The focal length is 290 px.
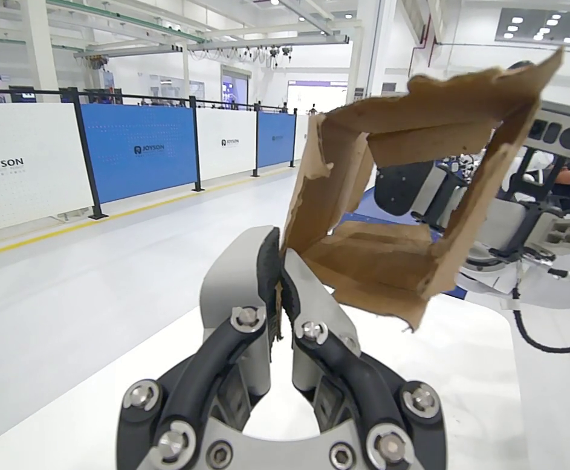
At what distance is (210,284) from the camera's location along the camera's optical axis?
0.102 meters

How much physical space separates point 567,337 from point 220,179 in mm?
4198

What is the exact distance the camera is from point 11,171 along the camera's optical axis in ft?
7.183

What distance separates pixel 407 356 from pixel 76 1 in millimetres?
6884

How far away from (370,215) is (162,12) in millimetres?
6730

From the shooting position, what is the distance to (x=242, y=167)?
174.82 inches

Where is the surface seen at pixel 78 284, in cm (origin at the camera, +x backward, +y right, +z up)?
(-178.8, -133.6, -31.8)

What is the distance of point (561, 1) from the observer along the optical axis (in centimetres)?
511.2

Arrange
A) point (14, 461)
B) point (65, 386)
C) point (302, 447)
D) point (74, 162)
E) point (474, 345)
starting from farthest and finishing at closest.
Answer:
point (74, 162), point (65, 386), point (474, 345), point (14, 461), point (302, 447)

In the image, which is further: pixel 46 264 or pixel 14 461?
pixel 46 264

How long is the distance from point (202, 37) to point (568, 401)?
23.793 feet

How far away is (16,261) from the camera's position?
1980 millimetres

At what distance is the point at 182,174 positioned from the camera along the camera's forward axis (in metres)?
3.613

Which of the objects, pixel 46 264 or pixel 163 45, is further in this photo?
pixel 163 45

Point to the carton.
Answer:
[374,250]

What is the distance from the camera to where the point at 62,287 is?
1741mm

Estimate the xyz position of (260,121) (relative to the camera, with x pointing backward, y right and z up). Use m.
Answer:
(-4.507, -0.369, 1.725)

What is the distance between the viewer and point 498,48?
619.4 cm
